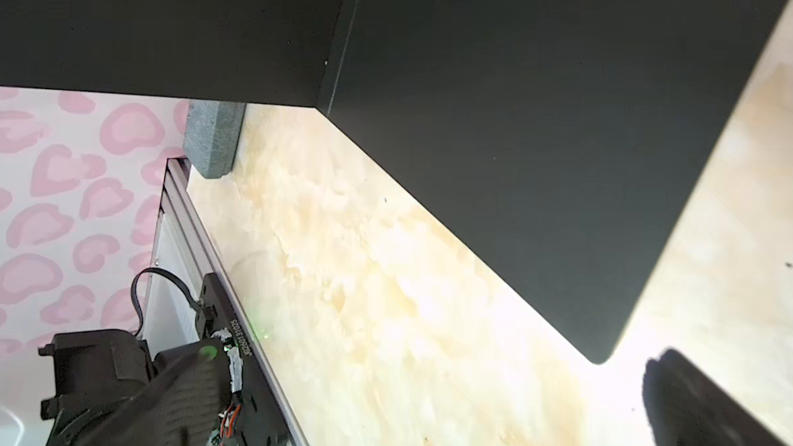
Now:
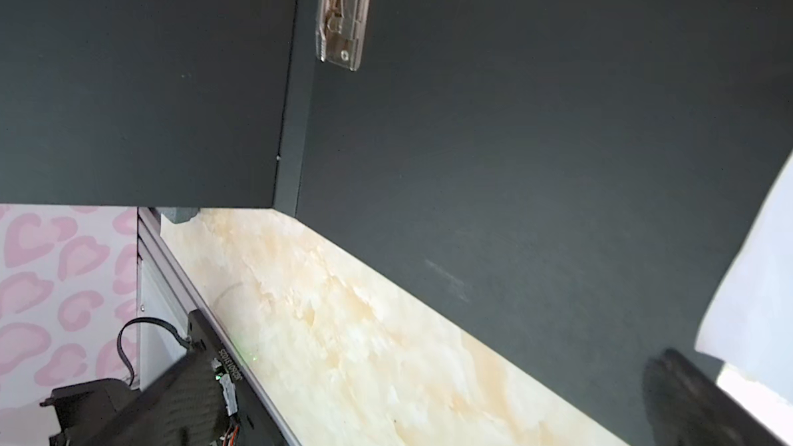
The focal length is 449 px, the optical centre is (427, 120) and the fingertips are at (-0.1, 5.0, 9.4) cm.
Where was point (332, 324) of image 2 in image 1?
[365, 314]
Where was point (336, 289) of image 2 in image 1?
[376, 277]
